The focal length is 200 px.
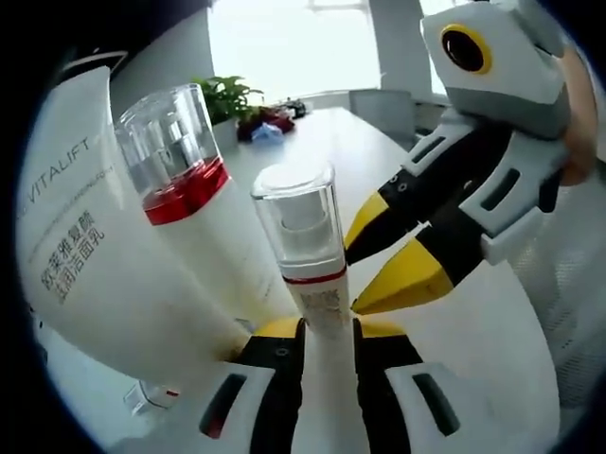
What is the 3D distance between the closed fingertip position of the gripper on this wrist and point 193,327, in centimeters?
13.0

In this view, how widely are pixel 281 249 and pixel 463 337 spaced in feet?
0.490

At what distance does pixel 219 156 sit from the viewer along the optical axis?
0.075 meters

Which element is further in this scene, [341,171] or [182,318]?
[341,171]

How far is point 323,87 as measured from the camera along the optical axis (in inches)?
65.96

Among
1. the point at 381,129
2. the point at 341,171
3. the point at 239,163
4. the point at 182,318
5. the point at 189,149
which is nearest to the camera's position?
the point at 189,149

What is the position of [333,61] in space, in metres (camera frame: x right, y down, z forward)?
(0.111, -1.753, 1.477)

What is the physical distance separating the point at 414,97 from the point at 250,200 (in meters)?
2.227

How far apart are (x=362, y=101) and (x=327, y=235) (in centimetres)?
138.0

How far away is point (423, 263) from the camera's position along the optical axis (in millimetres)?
71

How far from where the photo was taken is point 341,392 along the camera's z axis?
0.332 ft

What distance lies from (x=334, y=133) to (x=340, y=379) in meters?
0.655

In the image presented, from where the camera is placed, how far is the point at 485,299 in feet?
0.418

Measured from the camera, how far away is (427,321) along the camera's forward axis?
5.12 inches

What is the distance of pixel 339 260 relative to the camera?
0.242 ft

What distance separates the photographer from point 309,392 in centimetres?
10.3

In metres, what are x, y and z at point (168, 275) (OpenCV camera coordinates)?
(-0.206, 0.057, 0.204)

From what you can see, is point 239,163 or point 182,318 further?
point 239,163

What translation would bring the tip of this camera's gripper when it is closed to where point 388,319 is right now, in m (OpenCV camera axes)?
(0.053, 0.016, 0.014)

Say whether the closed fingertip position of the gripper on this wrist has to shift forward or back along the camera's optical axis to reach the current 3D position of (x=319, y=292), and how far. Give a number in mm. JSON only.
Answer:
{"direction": "back", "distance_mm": 43}

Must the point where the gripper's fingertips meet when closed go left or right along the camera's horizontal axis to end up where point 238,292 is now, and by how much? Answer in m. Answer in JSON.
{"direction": "left", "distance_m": 0.039}

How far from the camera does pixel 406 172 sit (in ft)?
0.345

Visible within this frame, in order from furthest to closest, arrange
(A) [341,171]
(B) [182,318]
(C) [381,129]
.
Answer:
(C) [381,129]
(A) [341,171]
(B) [182,318]

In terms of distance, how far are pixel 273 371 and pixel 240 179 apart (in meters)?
0.417

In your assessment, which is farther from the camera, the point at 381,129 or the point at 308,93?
the point at 308,93

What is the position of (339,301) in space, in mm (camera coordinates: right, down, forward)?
(8, 31, 89)

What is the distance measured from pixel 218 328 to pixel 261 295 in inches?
3.39
